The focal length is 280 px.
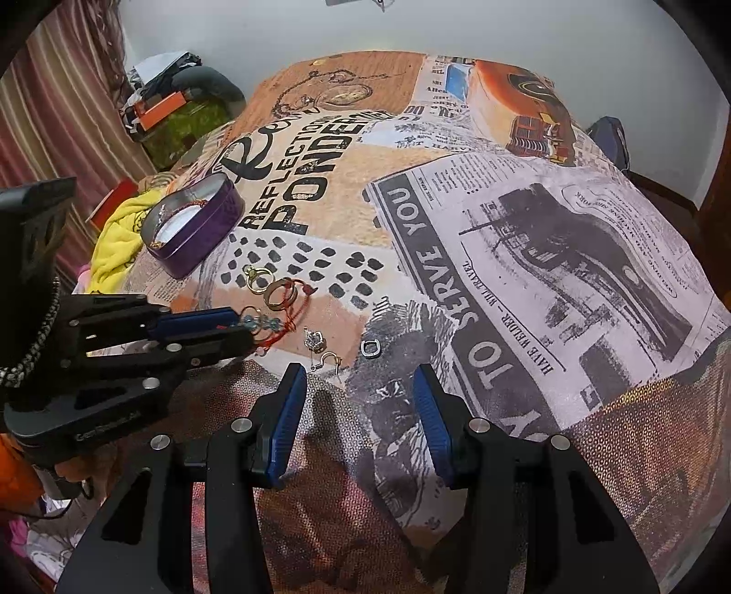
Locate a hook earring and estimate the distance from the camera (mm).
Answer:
[329,361], 150 mm

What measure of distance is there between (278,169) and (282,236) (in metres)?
0.096

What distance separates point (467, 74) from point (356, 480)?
0.724 metres

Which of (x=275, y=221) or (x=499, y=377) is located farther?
(x=275, y=221)

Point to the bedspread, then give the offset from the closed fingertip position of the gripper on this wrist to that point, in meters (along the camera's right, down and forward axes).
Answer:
(525, 237), offset (0.115, -0.081, 0.036)

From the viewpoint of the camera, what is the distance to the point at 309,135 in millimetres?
258

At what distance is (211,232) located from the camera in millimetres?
205

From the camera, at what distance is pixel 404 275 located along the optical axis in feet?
0.571

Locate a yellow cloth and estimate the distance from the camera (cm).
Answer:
(119, 237), 42.5 cm

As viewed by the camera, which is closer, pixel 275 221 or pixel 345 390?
pixel 345 390

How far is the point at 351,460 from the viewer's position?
11.8 centimetres

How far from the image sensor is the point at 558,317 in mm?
108

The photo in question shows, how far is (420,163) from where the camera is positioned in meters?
0.206

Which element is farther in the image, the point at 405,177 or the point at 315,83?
the point at 315,83

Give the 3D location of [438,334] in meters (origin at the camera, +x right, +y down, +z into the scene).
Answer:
(0.045, 0.017, 0.148)

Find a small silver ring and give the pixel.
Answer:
[370,347]

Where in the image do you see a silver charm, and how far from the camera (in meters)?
(315, 340), 0.157 meters

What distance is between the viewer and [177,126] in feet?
3.622

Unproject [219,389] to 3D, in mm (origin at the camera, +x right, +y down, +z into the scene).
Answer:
(-79, 50, 144)

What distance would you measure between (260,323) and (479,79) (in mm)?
652

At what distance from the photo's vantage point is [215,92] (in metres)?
1.175

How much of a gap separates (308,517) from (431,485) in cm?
5.7
